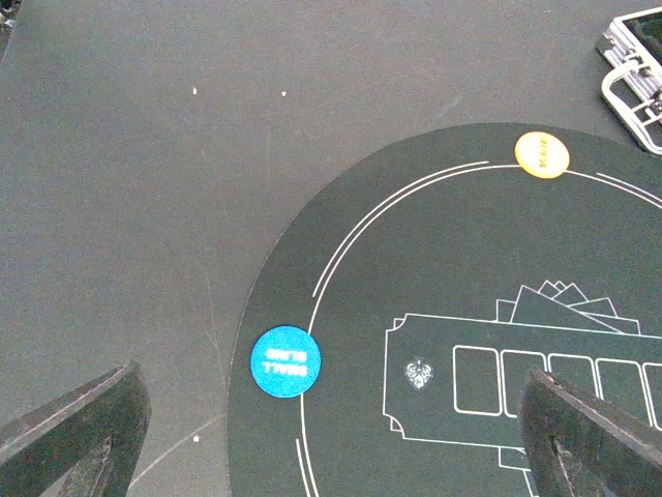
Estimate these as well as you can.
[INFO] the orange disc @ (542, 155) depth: 36.9 centimetres.
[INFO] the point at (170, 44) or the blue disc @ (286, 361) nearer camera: The blue disc @ (286, 361).
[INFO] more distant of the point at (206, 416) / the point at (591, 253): The point at (591, 253).
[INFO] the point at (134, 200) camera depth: 33.5 centimetres.
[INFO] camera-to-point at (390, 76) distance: 40.6 centimetres.
